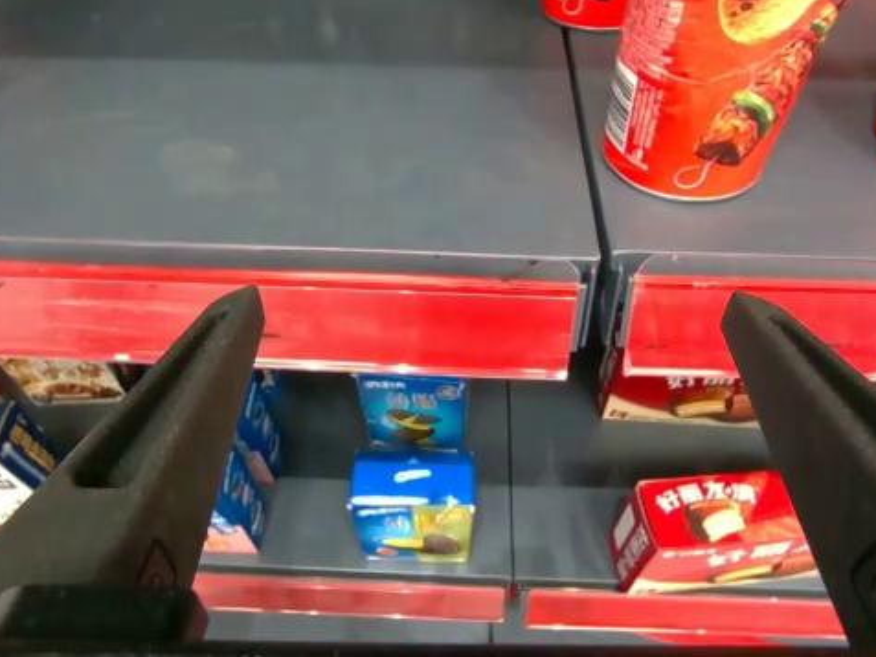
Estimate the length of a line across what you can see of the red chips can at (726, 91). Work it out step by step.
Real span ≈ 6.5 cm
Edge pixels: (616, 71), (795, 104)
Span in the image = sqrt((795 - 616)^2 + (104 - 71)^2) = 182 px
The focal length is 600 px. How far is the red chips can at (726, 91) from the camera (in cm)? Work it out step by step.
Distance from the camera = focal length * real span / span in the image = 600 * 6.5 / 182 = 21.4 cm
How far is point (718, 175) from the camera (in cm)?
22.8
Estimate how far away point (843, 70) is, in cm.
29.9
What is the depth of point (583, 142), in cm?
27.0
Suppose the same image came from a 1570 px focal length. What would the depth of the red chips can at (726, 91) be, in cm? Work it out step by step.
Distance from the camera = focal length * real span / span in the image = 1570 * 6.5 / 182 = 56.1 cm
